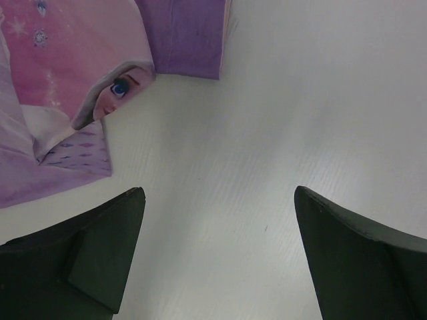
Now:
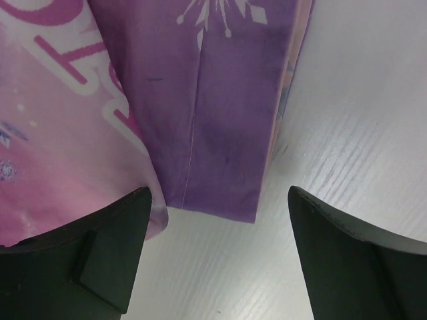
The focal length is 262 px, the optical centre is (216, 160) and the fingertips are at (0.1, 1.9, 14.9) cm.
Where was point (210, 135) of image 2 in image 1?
[185, 16]
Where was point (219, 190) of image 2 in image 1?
[192, 55]
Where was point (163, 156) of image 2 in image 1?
[153, 34]
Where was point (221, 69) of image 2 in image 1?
out of view
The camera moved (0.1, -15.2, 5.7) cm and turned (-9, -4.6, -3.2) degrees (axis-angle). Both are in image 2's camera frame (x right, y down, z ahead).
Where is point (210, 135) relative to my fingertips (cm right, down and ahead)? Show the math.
Match in image 1: (185, 16)
Lens distortion: small
Corrected for the turn = (185, 16) rotated by (9, 4.6, 3.2) degrees = (214, -43)
Shift in y = -43 - 135 = -178 px
Pixels from centre = -43 - 160 = -203 px
Depth = (focal length × move down - pixels from centre × move ahead) / shift = (262 × (-15.2) - (-203) × 5.7) / (-178) = (-3982.4 - (-1157.1)) / (-178) = -2825.3 / (-178) = 15.9 cm
Right of the camera = (x - centre x) × depth / focal length = (210 - 216) × 15.9 / 262 = -0.4 cm
Down from the camera = (y - centre y) × depth / focal length = (135 - 160) × 15.9 / 262 = -1.5 cm
Offset = (right, down, depth) - fingertips = (-0.4, -1.5, 15.9) - (0.1, 1.9, 14.9) = (-0.5, -3.4, 1.0) cm
Between the fingers? no
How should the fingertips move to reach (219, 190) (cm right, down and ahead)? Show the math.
Match in image 1: (192, 55)
Lens distortion: small
Corrected for the turn = (192, 55) rotated by (9, 4.6, 3.2) degrees = (220, 3)
Shift in y = 3 - 190 = -187 px
Pixels from centre = 3 - 160 = -157 px
Depth = (focal length × move down - pixels from centre × move ahead) / shift = (262 × (-15.2) - (-157) × 5.7) / (-187) = (-3982.4 - (-894.9)) / (-187) = -3087.5 / (-187) = 16.5 cm
Right of the camera = (x - centre x) × depth / focal length = (219 - 216) × 16.5 / 262 = 0.2 cm
Down from the camera = (y - centre y) × depth / focal length = (190 - 160) × 16.5 / 262 = 1.9 cm
Offset = (right, down, depth) - fingertips = (0.2, 1.9, 16.5) - (0.1, 1.9, 14.9) = (0.1, 0.0, 1.6) cm
Between the fingers? maybe
